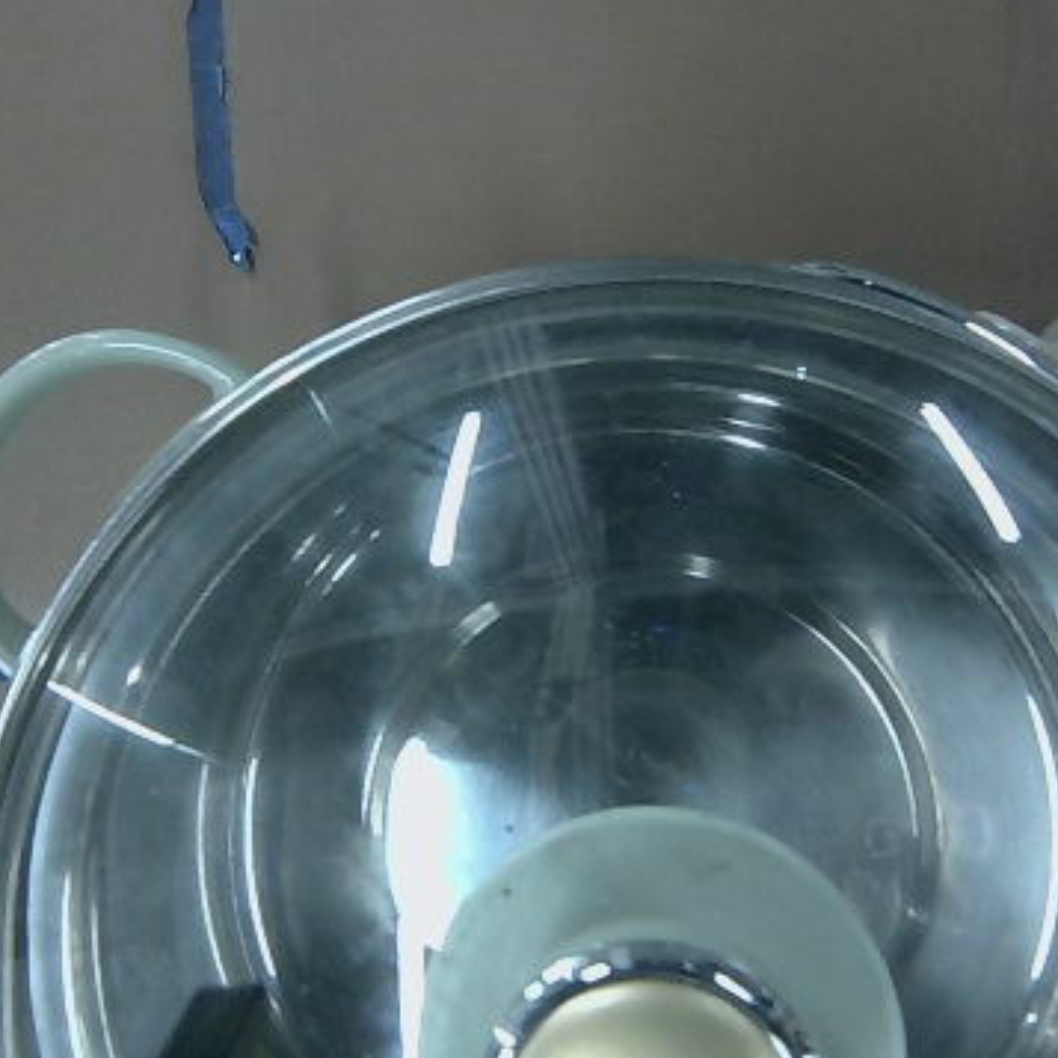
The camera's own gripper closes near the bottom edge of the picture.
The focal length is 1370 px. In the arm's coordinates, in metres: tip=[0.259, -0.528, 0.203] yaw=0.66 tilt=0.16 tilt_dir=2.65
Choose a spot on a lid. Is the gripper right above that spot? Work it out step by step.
Lid: at (1041, 665)
Going straight down, the gripper lands at: (682, 991)
Offset right in the image ~ 0.075 m
Offset up in the image ~ 0.032 m
Image right, in the arm's axes = (cos(yaw), sin(yaw)) = (cos(0.66), sin(0.66)) = (0.790, 0.613)
Image up, in the arm's axes = (-sin(yaw), cos(yaw)) = (-0.613, 0.790)
Move = offset right * image right + offset up * image up = 0.075 * (0.790, 0.613) + 0.032 * (-0.613, 0.790) = (0.040, 0.071) m
Target = tip + move = (0.259, -0.528) + (0.040, 0.071) = (0.299, -0.457) m
Distance to move = sqrt(0.040**2 + 0.071**2) = 0.081 m
Lined up (within 0.02 m)? 0.081 >= 0.02, so no
